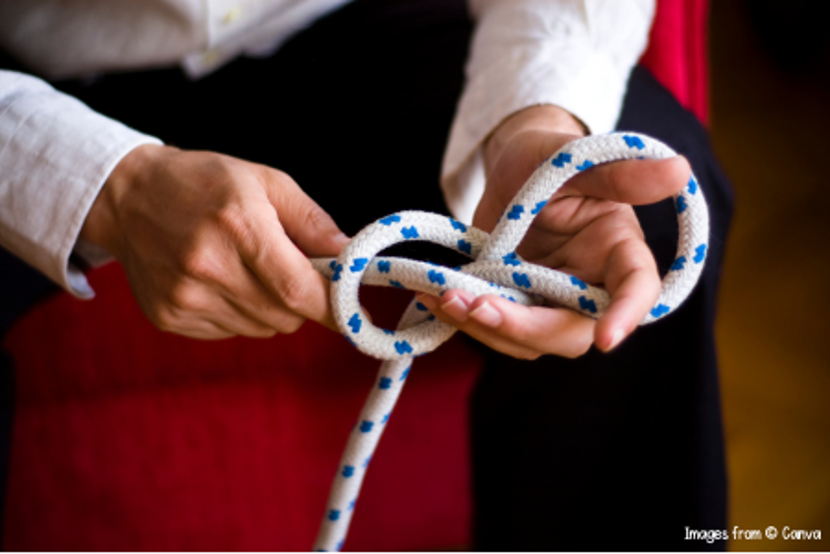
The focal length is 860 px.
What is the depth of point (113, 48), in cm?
56.1
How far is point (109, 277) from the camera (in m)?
0.550
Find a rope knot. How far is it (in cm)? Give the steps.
Position in the image: (500, 255)
Edge pixels: (334, 300), (703, 200)
Span in the image = sqrt((703 - 334)^2 + (300 - 200)^2) = 382 px
Physical span: about 17.5 cm
Distance from the camera = focal length * physical span / span in the image = 860 * 17.5 / 382 = 39.4 cm
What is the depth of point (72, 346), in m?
0.552
